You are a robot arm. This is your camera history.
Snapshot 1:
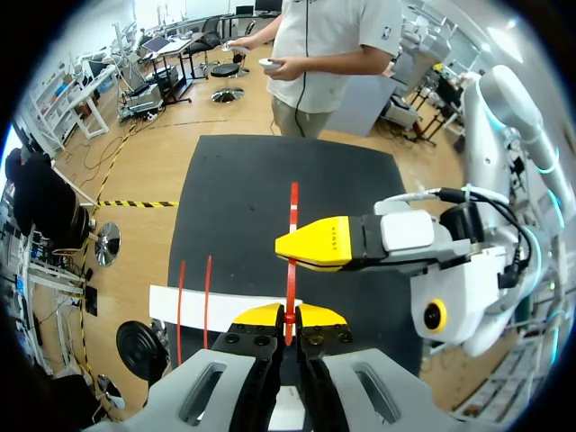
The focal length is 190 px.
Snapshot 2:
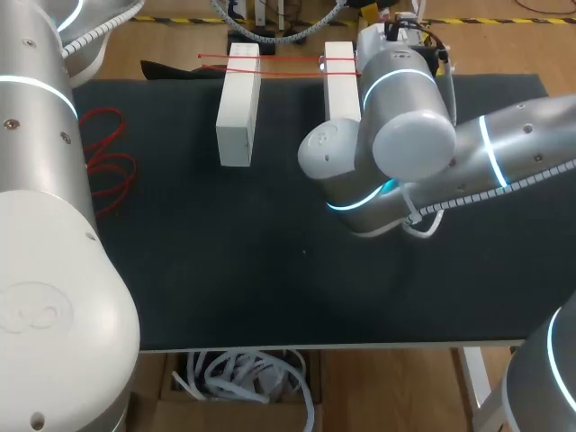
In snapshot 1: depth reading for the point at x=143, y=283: 988 mm
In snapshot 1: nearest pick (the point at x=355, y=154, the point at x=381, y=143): The point at x=355, y=154
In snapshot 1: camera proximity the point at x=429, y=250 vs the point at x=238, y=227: The point at x=429, y=250
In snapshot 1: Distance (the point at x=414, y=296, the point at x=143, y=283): 1478 mm
